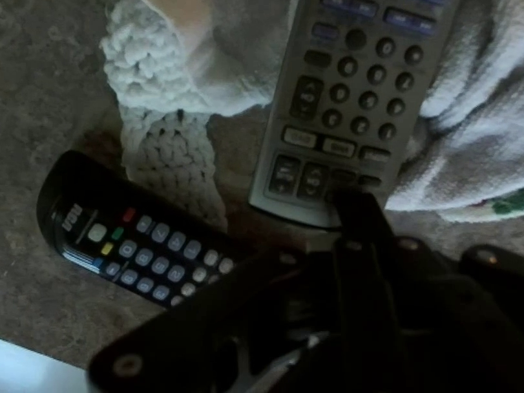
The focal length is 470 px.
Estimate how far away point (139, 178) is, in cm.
23.1
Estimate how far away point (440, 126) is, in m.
0.185
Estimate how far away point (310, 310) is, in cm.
12.4
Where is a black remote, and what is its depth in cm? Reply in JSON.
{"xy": [112, 227], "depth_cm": 20.9}
